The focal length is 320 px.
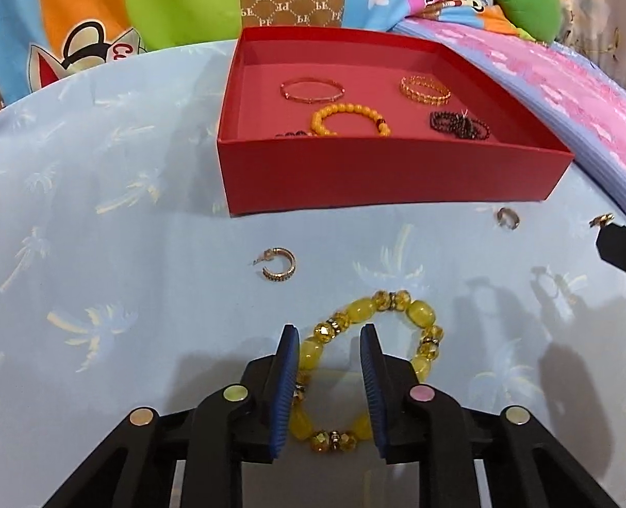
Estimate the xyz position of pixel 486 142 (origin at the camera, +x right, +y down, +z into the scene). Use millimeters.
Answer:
(97, -63, 152)

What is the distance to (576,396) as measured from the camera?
115 mm

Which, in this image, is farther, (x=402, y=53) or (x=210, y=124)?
(x=402, y=53)

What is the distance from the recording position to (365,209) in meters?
0.183

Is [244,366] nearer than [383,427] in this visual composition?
No

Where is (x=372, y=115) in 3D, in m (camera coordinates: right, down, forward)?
(0.049, -0.116, 0.245)

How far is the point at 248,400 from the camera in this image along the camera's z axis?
75 mm

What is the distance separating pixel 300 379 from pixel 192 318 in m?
0.057

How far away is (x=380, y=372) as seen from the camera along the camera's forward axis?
88 mm

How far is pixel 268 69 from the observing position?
301 mm

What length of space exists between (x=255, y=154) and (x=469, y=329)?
0.134 metres

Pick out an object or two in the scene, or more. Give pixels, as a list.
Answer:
- yellow bracelet (421,314)

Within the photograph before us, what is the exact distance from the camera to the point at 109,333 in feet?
0.423

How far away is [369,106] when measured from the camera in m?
0.264

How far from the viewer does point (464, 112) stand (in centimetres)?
28.1

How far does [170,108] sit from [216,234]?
0.169 m

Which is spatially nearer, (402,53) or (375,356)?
(375,356)
